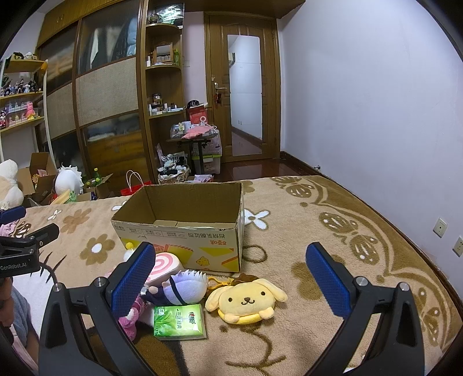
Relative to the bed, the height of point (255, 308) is 1.5 inches.
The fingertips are 7.4 inches off the bed.
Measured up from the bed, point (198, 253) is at 2.0 inches.
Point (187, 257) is 1.5 inches above the bed.
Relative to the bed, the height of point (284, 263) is 0.0 inches.
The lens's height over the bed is 11.2 inches.
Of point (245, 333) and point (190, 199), point (190, 199) is higher.
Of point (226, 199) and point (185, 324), point (185, 324) is lower.
